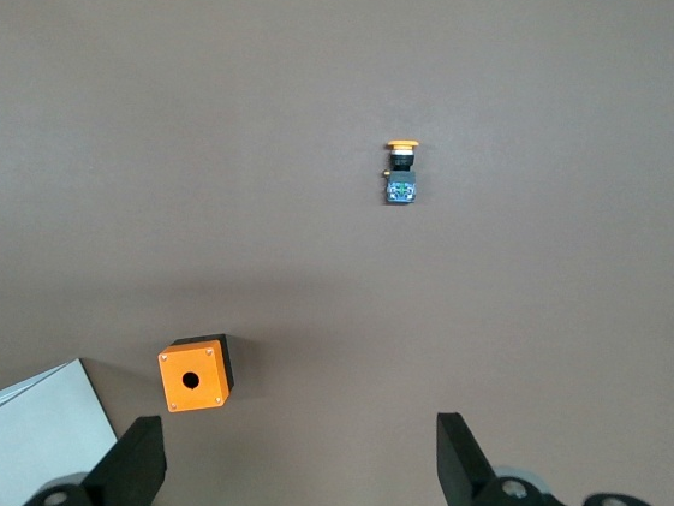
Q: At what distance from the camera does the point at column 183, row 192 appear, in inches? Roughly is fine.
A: 24 inches.
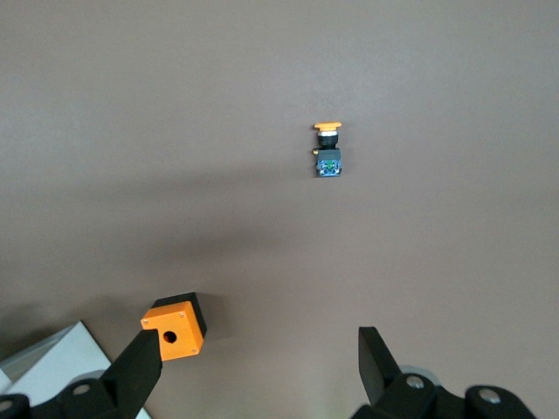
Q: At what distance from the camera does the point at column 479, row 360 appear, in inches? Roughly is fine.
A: 23 inches.
